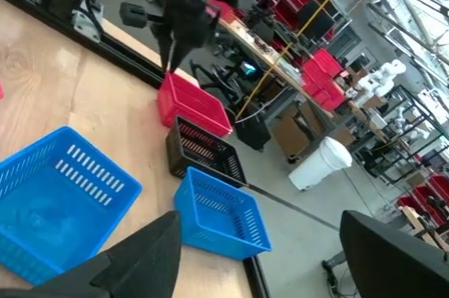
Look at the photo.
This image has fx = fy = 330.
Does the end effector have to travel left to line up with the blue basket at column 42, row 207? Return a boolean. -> True
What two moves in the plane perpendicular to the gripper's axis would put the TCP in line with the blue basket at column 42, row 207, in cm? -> left: 21.1 / down: 10.4
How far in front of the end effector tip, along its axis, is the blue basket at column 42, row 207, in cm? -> 20.8
